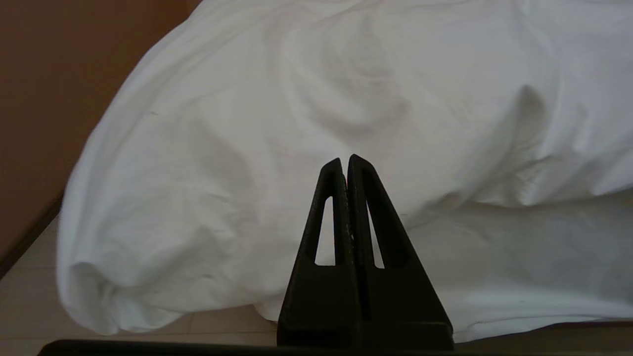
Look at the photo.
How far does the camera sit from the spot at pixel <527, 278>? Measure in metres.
It's roughly 0.46 m from the lens.

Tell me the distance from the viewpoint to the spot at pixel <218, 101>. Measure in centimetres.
26 cm.

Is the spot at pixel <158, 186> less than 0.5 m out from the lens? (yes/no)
yes

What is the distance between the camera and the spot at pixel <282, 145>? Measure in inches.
Roughly 10 in from the viewpoint.

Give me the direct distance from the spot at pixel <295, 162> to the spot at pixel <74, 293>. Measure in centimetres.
~18 cm

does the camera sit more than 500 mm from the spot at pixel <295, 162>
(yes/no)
no

